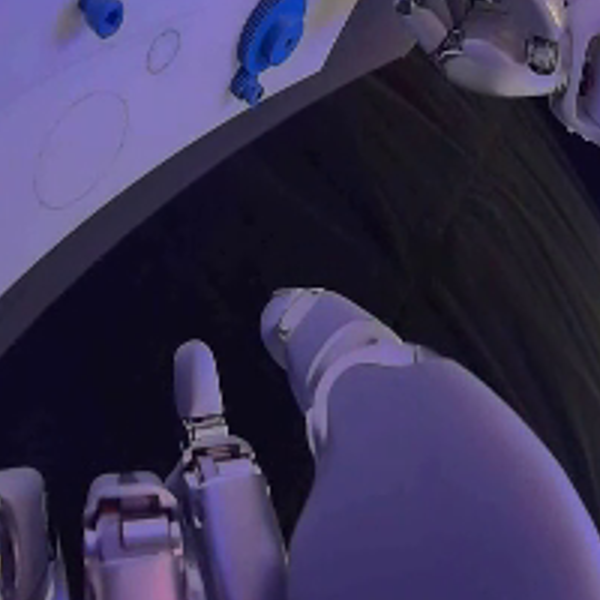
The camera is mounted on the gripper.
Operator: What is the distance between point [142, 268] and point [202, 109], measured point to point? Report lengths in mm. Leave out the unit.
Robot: 129
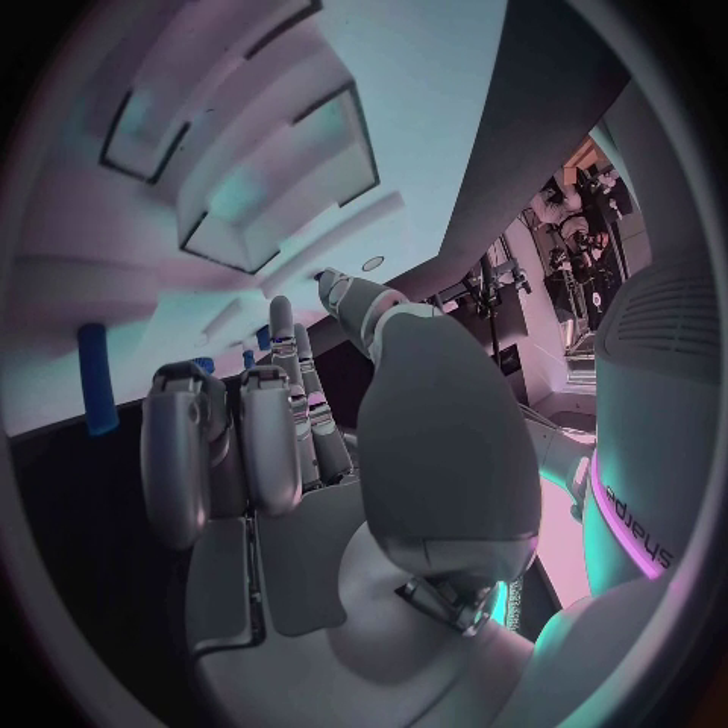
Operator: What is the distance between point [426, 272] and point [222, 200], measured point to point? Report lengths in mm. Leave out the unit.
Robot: 334
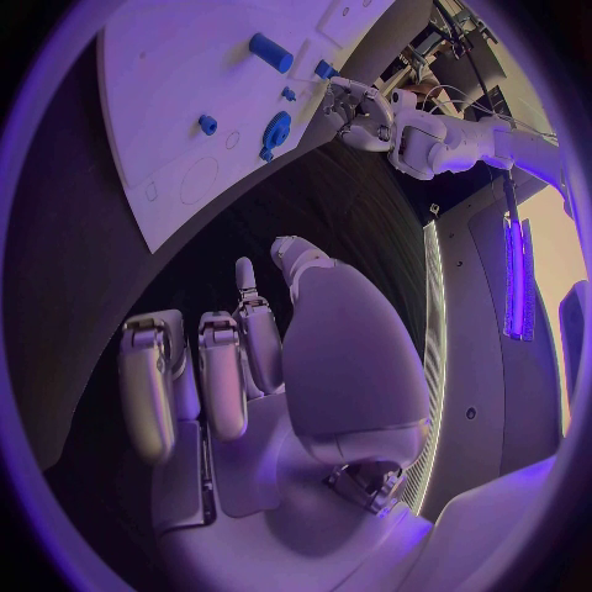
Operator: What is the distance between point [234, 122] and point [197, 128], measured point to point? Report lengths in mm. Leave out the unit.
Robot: 58
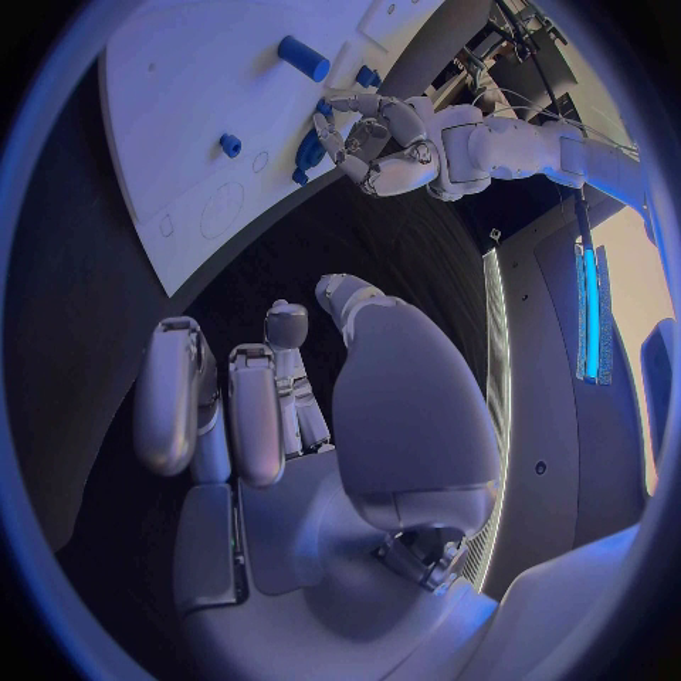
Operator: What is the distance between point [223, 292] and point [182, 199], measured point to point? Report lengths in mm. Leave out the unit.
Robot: 195
